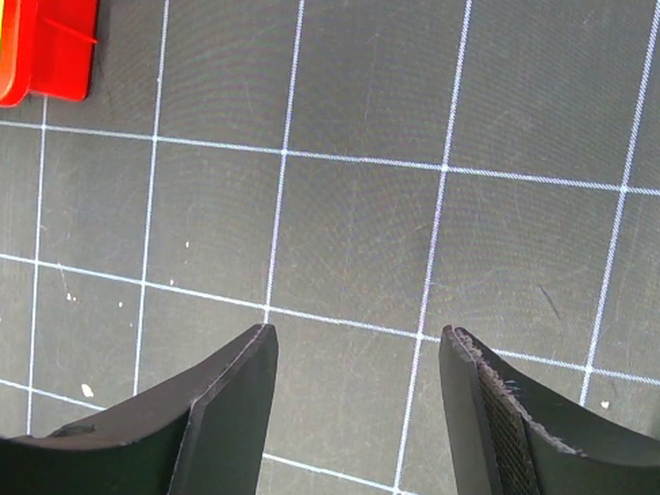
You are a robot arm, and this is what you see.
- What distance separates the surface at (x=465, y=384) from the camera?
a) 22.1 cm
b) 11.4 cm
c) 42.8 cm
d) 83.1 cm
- b
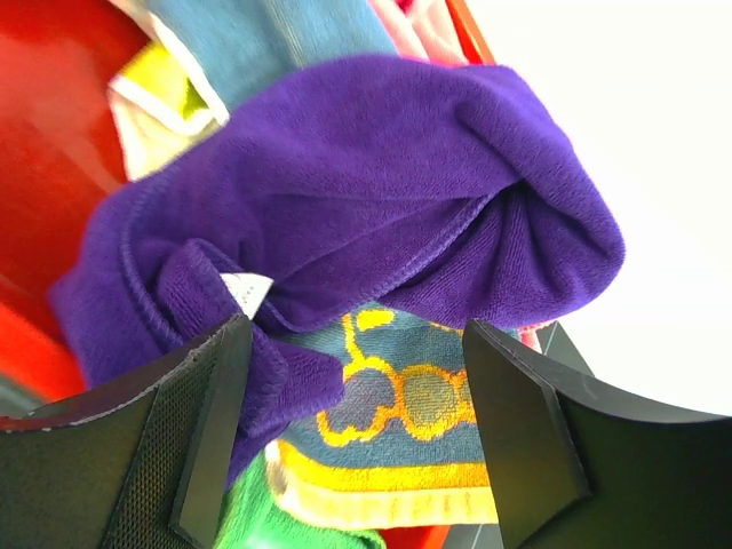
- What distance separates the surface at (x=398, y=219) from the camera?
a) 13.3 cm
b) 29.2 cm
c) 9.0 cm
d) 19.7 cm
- d
